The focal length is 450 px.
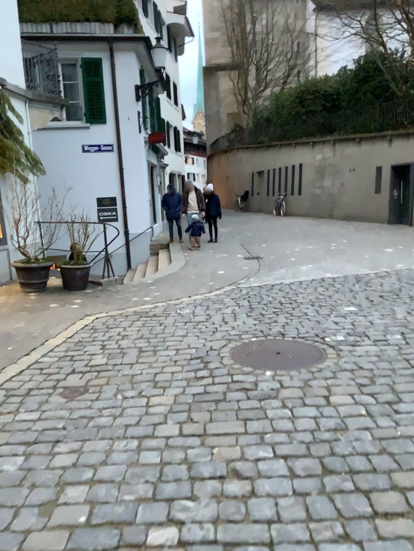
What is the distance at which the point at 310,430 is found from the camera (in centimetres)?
242

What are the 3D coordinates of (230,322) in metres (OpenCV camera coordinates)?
(0.25, 0.54, 4.60)

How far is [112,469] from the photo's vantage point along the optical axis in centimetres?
217

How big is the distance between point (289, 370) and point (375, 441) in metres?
1.02

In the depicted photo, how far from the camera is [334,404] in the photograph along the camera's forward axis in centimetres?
269

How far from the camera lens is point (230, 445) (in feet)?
7.61

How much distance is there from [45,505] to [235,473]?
83cm

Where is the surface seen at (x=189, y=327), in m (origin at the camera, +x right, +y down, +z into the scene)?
(-0.16, 0.58, 4.54)

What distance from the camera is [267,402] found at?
109 inches

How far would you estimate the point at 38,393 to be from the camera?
3076mm

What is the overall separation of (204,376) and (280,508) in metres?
1.44

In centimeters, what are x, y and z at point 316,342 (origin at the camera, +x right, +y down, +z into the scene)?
(94, 62, 385)

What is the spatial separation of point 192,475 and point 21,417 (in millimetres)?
1232

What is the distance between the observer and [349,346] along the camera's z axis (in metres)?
3.69

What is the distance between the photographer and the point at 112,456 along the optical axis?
7.47 feet

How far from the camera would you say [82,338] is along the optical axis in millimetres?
4336

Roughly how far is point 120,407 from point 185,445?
64cm
